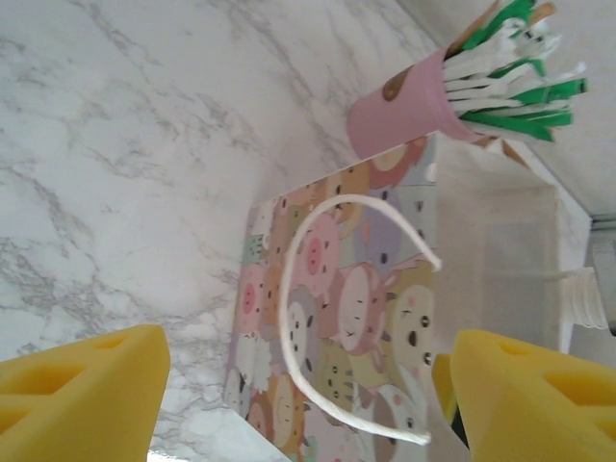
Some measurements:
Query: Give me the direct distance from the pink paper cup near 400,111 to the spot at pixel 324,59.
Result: approx. 5.6 in
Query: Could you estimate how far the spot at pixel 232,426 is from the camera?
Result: approx. 15.4 in
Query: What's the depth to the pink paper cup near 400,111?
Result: approx. 16.6 in
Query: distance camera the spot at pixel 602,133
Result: approx. 26.2 in
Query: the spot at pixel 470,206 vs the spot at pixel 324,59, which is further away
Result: the spot at pixel 324,59
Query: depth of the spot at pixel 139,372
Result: approx. 3.2 in
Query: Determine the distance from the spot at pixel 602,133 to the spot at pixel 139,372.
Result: approx. 33.0 in
